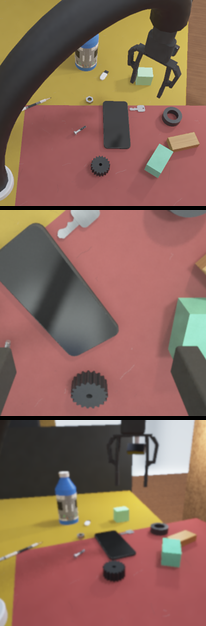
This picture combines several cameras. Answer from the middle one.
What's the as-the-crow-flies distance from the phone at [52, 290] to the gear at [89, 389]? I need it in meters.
0.134
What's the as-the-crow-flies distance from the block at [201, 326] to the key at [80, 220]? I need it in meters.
0.150
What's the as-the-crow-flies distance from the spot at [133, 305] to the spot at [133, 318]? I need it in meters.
0.016
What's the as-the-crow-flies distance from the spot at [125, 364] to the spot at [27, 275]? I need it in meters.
0.162
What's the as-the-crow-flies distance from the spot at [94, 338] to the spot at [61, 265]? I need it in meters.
0.092
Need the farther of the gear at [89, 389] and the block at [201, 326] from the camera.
gear
